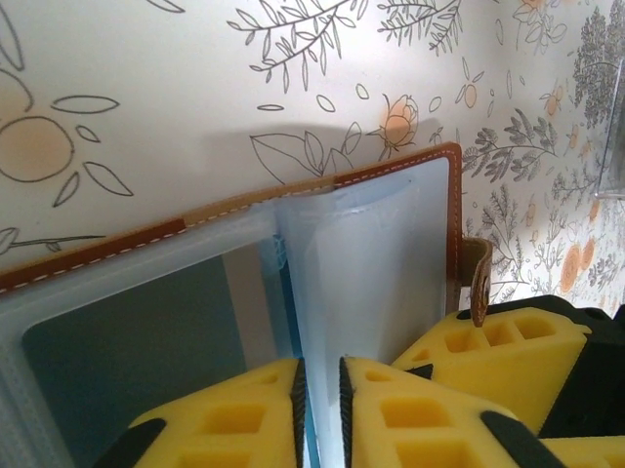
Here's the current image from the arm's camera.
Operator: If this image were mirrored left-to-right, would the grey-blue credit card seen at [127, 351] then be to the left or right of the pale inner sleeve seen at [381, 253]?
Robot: right
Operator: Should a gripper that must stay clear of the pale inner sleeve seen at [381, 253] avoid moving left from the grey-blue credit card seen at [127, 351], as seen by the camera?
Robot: no
